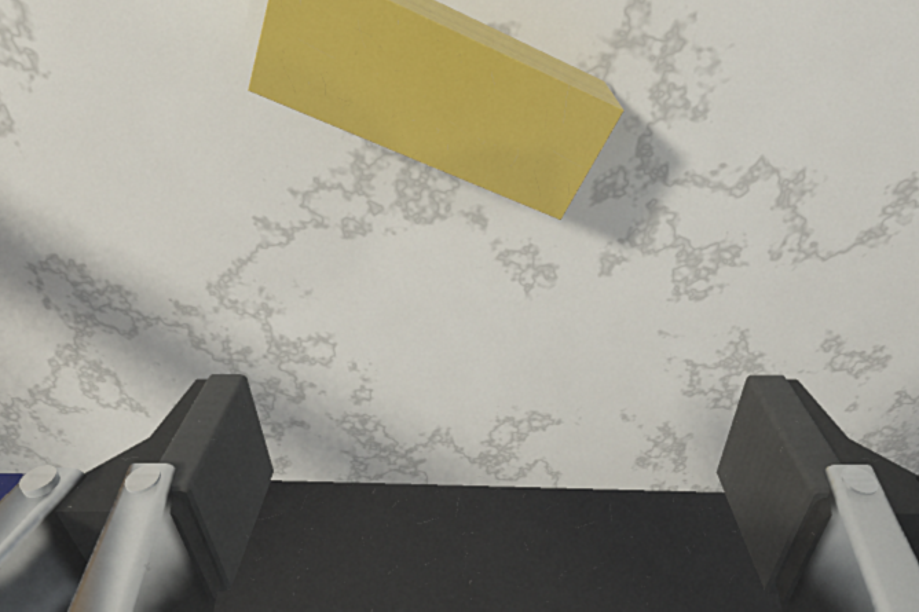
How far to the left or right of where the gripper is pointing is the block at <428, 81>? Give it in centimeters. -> 2.2 cm left
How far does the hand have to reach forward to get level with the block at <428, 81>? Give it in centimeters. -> approx. 14.1 cm
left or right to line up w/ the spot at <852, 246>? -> right
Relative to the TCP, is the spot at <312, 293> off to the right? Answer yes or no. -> no
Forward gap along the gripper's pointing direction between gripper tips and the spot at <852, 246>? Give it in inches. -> approx. 7.3 in
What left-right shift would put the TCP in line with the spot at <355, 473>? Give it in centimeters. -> 8.8 cm left
